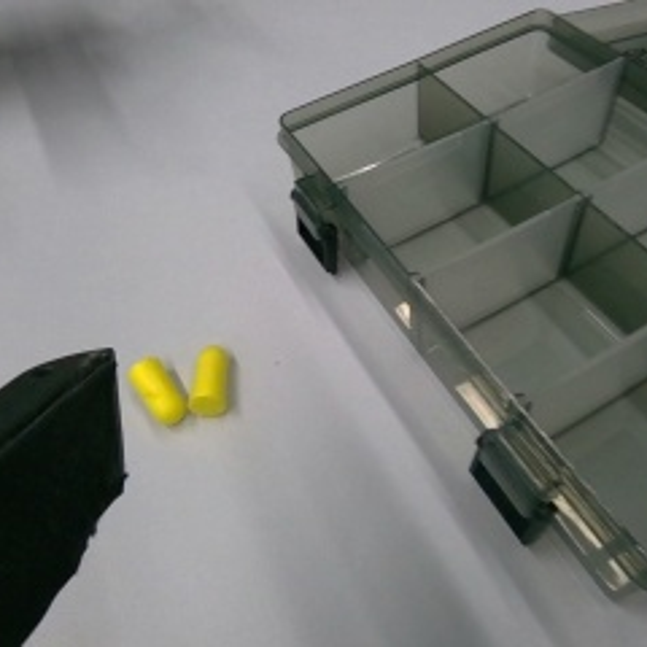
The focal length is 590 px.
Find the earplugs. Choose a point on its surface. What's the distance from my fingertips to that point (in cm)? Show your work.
Where the fingertips would meet: pixel (393, 357), depth: about 11.2 cm
Earplugs: pixel (163, 394), depth: about 19.9 cm
Forward = object depth - fingertip depth = 19.9 - 11.2 = 8.7 cm
Right of the fingertips: about -7.1 cm
Down from the fingertips: about 1.8 cm
Straight-line distance = sqrt(forward^2 + right^2 + down^2) = sqrt(8.7^2 + (-7.1)^2 + 1.8^2) = 11.4 cm
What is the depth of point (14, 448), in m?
0.063
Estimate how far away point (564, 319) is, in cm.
20.8
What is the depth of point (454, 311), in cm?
19.7
